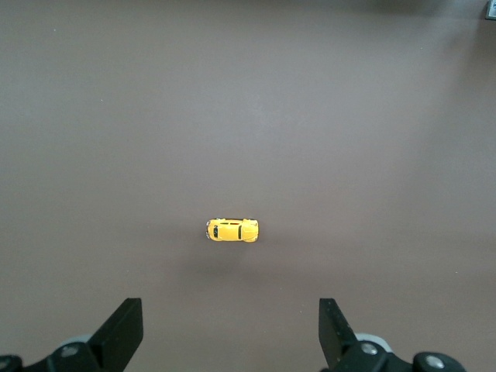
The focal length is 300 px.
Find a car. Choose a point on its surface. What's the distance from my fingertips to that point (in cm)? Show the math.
Where the fingertips would meet: at (231, 302), depth ≈ 16.4 cm
Car: at (232, 230), depth ≈ 61.5 cm
Ahead = object depth - fingertip depth = 61.5 - 16.4 = 45.1 cm
Right of the fingertips ≈ -2.7 cm
Down from the fingertips ≈ 2.2 cm
Distance = √(ahead² + right² + down²) = √(45.1² + (-2.7)² + 2.2²) = 45.2 cm
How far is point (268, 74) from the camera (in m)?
0.619
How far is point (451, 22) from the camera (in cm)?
60.3
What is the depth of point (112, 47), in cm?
61.9
